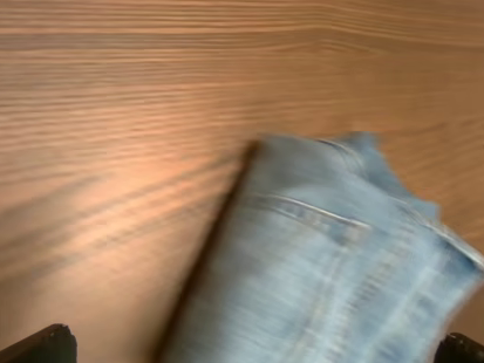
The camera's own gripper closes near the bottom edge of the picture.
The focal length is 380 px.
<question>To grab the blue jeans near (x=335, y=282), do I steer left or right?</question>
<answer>right</answer>
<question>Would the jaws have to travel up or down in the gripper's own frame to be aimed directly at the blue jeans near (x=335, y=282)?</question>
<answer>down</answer>
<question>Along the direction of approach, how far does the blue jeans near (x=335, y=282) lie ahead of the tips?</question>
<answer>0.125 m</answer>
